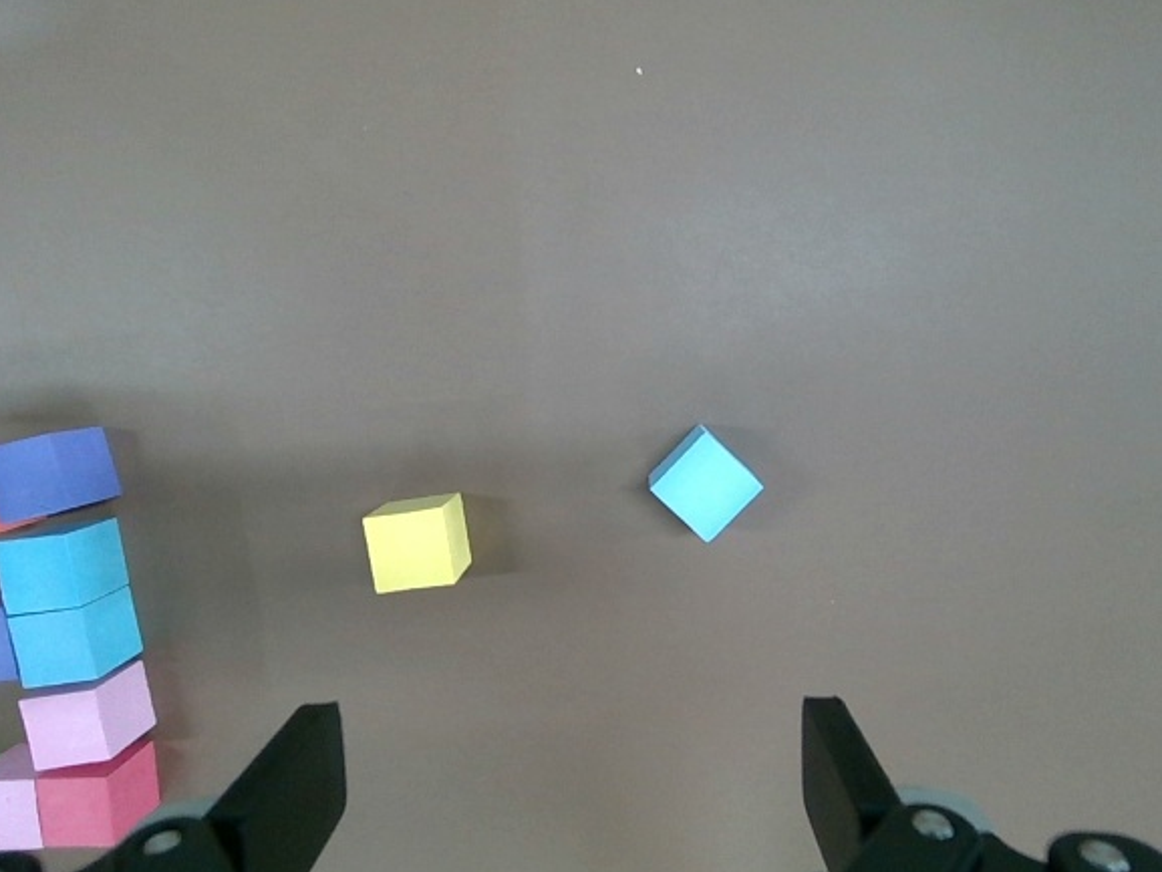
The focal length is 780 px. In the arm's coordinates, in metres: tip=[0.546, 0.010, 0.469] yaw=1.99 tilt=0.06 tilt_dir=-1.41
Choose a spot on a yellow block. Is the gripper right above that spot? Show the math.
Yellow block: at (415, 538)
Spot straight below the gripper: (639, 444)
Offset right in the picture ≈ -0.167 m
Offset up in the picture ≈ -0.063 m
Picture right, in the arm's axes = (cos(yaw), sin(yaw)) = (cos(1.99), sin(1.99)) = (-0.407, 0.913)
Picture up, in the arm's axes = (-sin(yaw), cos(yaw)) = (-0.913, -0.407)
Move = offset right × picture right + offset up × picture up = -0.167 × (-0.407, 0.913) + (-0.063) × (-0.913, -0.407) = (0.125, -0.127) m
New position = tip + move = (0.546, 0.010) + (0.125, -0.127) = (0.671, -0.117) m
Length of the move = √(0.125² + (-0.127)²) = 0.178 m
Lined up (within 0.02 m)? 0.178 ≥ 0.02, so no
